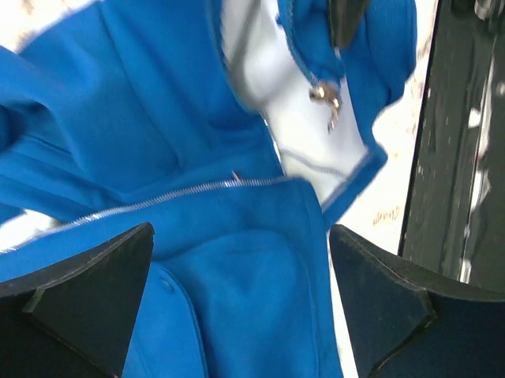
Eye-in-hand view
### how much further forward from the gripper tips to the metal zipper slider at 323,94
5.6 centimetres

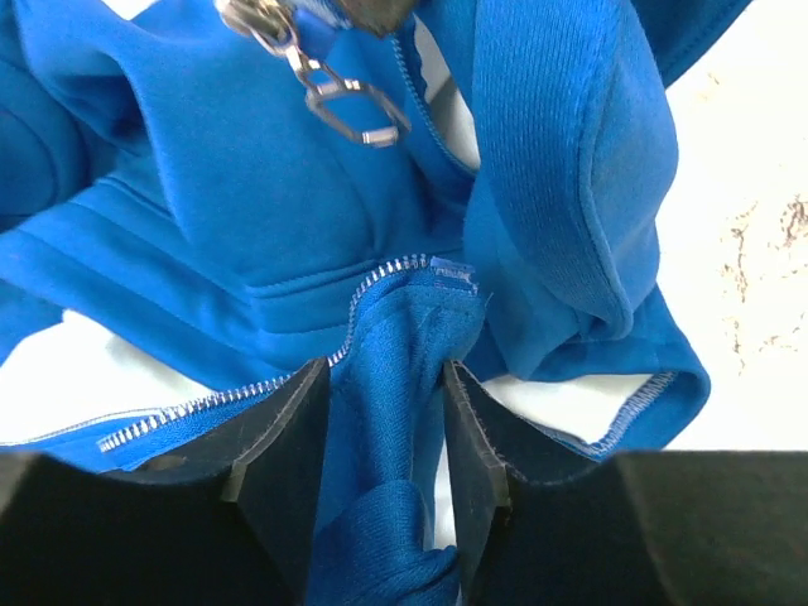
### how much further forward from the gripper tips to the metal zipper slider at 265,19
1.4 centimetres

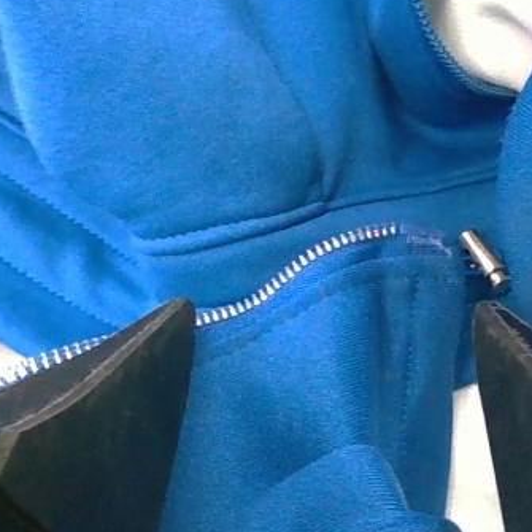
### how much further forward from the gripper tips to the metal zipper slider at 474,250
4.8 centimetres

